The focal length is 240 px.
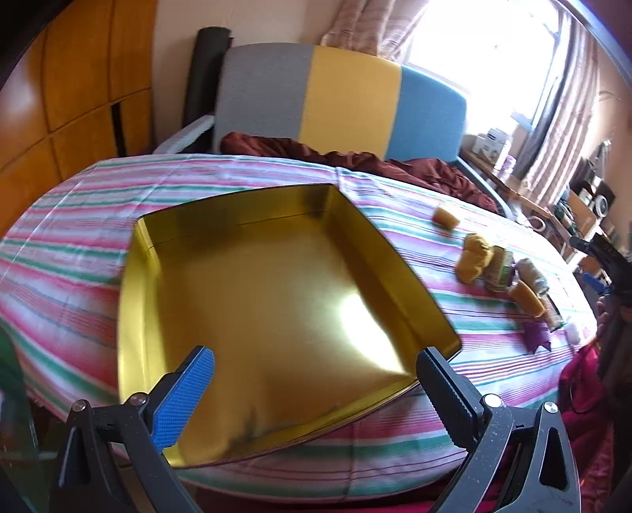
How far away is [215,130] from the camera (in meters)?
0.85

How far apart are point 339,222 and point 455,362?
0.787 ft

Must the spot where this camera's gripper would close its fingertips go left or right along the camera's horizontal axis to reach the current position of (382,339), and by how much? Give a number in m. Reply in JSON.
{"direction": "right", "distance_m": 0.072}

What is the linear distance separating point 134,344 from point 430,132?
1.21 m

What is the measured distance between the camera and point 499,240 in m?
0.36

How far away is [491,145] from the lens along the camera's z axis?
977 mm

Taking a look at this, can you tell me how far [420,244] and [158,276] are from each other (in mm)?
380

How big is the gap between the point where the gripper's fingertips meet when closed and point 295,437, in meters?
0.10

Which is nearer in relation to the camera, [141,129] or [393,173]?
[393,173]

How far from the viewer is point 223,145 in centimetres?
51.9

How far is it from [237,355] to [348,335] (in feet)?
0.36

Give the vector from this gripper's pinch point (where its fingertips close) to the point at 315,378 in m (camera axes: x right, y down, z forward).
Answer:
(0.001, 0.058, 0.076)

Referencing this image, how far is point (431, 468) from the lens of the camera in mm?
153

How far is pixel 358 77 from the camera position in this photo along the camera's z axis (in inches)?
28.91

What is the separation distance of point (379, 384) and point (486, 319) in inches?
8.07

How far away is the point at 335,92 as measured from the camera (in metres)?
0.78

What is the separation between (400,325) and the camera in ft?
0.84

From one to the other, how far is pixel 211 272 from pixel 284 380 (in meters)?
0.15

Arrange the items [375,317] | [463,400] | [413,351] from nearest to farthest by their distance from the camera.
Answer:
[463,400]
[413,351]
[375,317]

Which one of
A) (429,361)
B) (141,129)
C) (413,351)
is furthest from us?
(141,129)

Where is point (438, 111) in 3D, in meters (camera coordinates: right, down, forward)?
(0.560, -0.747, 0.802)

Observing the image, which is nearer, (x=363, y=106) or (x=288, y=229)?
(x=288, y=229)

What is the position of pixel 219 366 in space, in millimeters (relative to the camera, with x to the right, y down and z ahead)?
(-86, 82, 199)

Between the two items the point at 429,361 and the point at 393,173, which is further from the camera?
the point at 393,173

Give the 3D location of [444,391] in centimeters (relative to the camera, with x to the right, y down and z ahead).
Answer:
(5.0, 4.4, 7.5)

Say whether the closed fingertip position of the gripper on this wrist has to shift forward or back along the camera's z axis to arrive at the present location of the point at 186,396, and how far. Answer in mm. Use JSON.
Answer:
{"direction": "back", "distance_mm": 52}

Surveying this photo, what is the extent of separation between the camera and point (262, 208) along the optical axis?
32.1 cm
